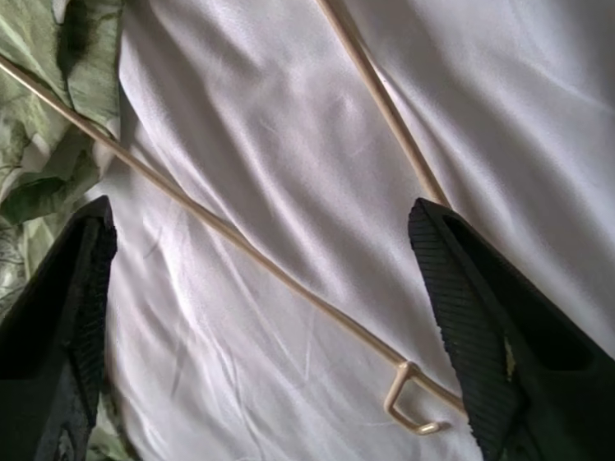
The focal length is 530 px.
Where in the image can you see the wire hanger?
(205, 215)

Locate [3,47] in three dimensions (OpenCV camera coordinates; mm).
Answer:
(-137, -83, 219)

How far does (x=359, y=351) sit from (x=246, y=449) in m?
0.124

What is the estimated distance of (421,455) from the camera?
0.235m

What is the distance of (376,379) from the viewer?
0.223m

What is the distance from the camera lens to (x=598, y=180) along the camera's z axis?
157 mm

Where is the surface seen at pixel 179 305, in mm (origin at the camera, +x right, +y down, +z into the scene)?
(-67, 39, 268)

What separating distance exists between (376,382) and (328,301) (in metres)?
0.041

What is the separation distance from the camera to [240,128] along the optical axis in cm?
19.5

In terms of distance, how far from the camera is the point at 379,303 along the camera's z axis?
0.204 metres

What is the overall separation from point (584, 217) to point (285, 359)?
13.5 centimetres

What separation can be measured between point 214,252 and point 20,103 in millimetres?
120

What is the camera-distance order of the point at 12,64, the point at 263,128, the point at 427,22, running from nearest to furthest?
the point at 427,22 → the point at 263,128 → the point at 12,64

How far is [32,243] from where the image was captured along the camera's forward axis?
28.9 cm

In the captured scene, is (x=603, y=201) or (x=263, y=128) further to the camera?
(x=263, y=128)

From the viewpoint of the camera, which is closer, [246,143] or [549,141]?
[549,141]

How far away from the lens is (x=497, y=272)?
10.0cm

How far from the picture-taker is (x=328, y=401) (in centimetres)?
24.3
